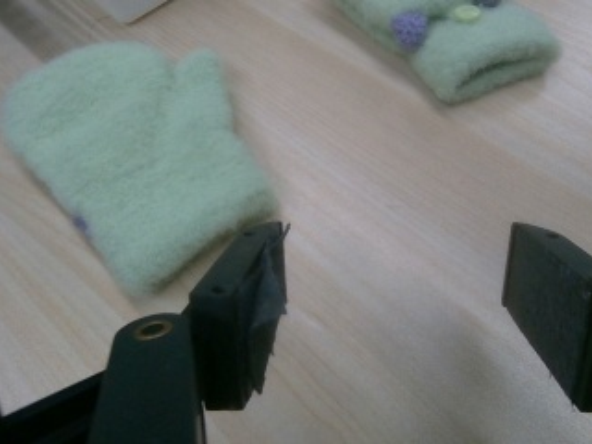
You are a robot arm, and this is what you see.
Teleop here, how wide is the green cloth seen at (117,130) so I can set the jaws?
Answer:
Around 0.075m.
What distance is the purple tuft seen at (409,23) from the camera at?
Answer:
Around 0.166m.
